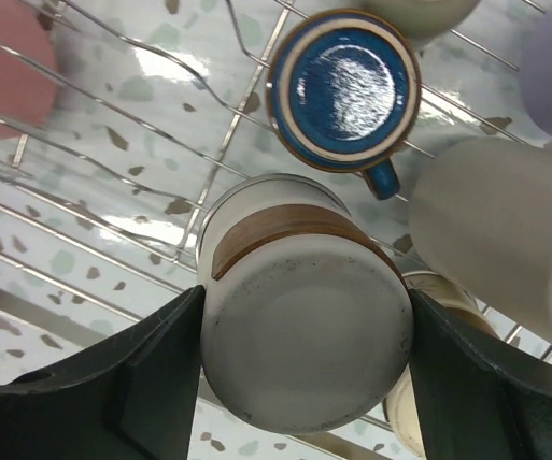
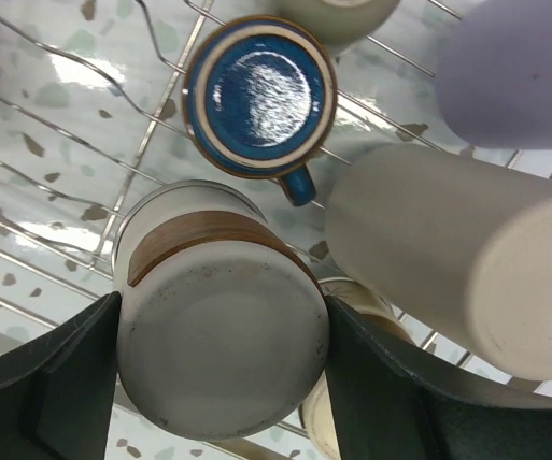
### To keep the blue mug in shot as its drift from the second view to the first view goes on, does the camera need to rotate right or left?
right

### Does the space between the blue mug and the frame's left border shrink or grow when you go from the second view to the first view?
grow

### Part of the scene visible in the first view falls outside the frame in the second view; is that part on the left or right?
left

